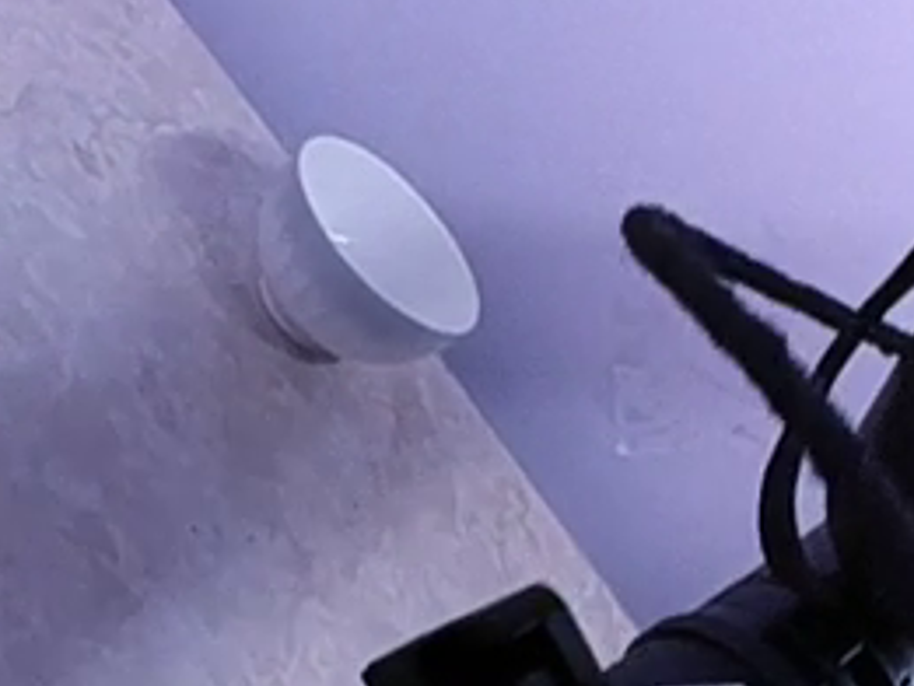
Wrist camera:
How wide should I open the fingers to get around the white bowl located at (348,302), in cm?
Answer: 10.1 cm
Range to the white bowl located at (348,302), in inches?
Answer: 21.2 in
